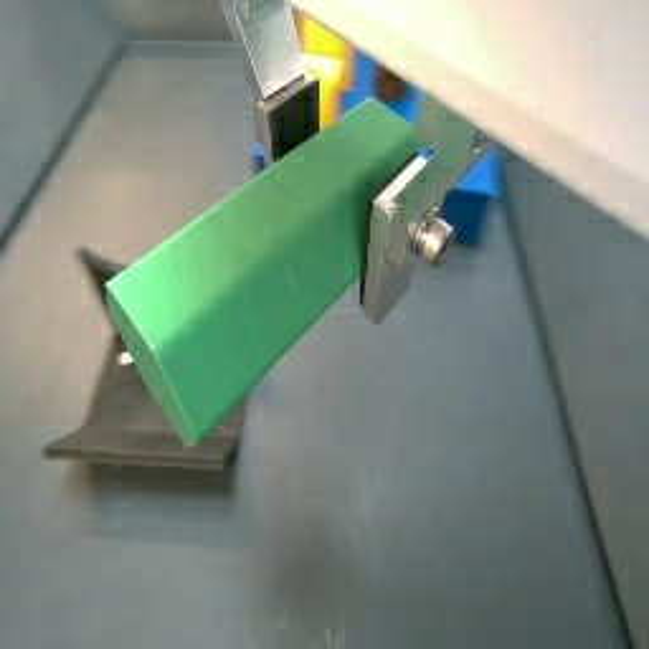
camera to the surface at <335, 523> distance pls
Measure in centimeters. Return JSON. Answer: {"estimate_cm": 27.0}
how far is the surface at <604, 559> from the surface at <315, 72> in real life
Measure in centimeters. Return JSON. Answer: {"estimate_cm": 36.0}
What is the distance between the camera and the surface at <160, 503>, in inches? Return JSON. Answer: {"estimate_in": 10.9}
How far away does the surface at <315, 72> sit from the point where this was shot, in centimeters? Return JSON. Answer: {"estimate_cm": 35.9}
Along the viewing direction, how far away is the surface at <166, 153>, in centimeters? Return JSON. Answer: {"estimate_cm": 46.8}
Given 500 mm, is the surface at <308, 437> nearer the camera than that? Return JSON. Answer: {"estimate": true}
